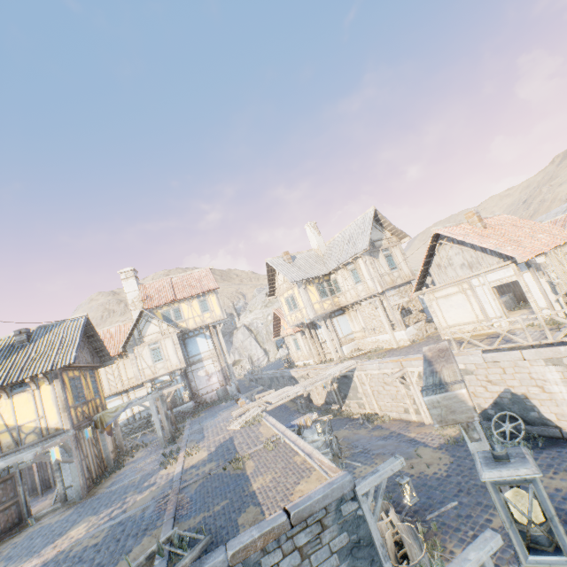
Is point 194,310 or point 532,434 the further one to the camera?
point 194,310

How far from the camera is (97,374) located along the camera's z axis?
1873cm

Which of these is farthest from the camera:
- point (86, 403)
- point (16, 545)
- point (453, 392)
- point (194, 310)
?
point (194, 310)

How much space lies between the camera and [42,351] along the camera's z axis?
14359mm

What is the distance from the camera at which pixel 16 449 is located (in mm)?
12500

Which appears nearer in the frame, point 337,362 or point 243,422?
point 243,422

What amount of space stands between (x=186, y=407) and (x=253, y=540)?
20200 mm

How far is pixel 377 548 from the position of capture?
6531mm

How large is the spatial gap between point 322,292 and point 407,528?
16588 mm

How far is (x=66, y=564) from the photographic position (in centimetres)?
755

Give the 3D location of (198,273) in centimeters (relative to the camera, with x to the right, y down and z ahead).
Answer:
(-881, -106, 2952)

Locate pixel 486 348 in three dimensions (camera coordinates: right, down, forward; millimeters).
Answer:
(8433, 2701, 11758)

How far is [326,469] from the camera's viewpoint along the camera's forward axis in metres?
7.40

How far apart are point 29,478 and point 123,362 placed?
9435 mm

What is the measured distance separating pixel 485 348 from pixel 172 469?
554 inches

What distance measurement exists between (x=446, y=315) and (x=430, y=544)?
1159 centimetres

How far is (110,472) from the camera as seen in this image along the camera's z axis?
14.8m

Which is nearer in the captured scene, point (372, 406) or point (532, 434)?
point (532, 434)

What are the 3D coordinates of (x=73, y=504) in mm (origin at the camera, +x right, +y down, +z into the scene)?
(-9054, 9551, 12250)

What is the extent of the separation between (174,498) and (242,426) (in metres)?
5.56

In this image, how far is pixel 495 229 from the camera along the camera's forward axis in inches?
611

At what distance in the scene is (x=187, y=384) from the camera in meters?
25.4

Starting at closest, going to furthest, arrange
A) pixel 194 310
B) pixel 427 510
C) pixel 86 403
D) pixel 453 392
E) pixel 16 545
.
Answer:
pixel 453 392
pixel 427 510
pixel 16 545
pixel 86 403
pixel 194 310
